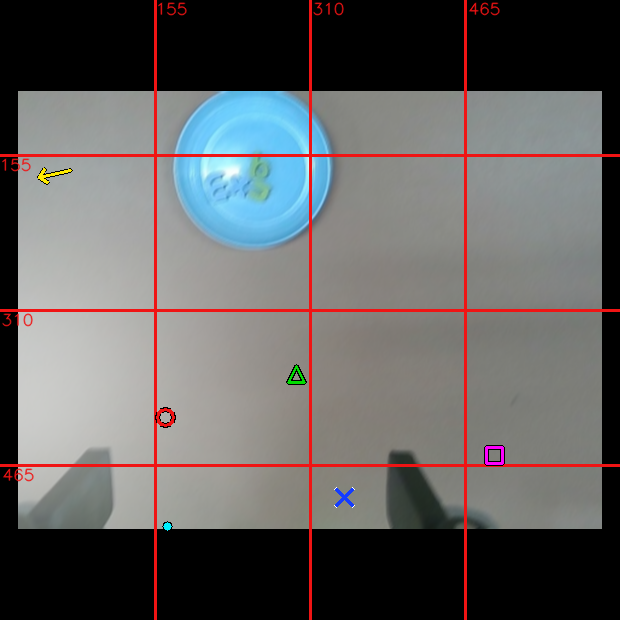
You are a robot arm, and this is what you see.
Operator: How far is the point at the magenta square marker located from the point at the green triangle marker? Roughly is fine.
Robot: The point at the magenta square marker and the point at the green triangle marker are 13 inches apart.
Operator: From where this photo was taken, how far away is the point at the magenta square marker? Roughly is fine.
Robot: The camera is separated from the point at the magenta square marker by 28 inches.
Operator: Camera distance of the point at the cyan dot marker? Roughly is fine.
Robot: The range from the camera to the point at the cyan dot marker is 28 inches.
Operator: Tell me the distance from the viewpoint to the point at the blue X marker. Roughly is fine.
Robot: The point at the blue X marker sits 28 inches from the camera.
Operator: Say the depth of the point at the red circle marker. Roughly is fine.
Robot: The distance from the camera to the point at the red circle marker is 27 inches.
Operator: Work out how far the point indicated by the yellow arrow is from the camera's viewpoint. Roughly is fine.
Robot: The z-distance from the camera to the point indicated by the yellow arrow is 24 inches.
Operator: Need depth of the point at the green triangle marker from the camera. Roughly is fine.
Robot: The distance between the lens and the point at the green triangle marker is 26 inches.
